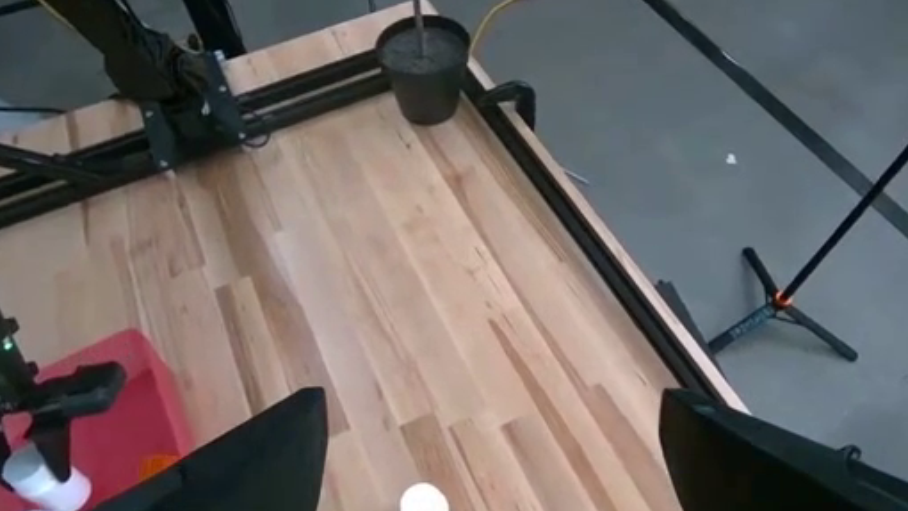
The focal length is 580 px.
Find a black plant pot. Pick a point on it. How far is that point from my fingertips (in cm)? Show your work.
Where the fingertips would meet: pixel (505, 408), depth ≈ 10.9 cm
Black plant pot: pixel (428, 77), depth ≈ 70.9 cm
Forward = object depth - fingertip depth = 70.9 - 10.9 = 60.0 cm
Right of the fingertips ≈ -3.6 cm
Down from the fingertips ≈ -30.4 cm
Total distance = √(forward² + right² + down²) = √(60.0² + (-3.6)² + (-30.4)²) = 67.4 cm
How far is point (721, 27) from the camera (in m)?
2.210
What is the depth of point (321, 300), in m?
0.661
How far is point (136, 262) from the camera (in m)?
0.703
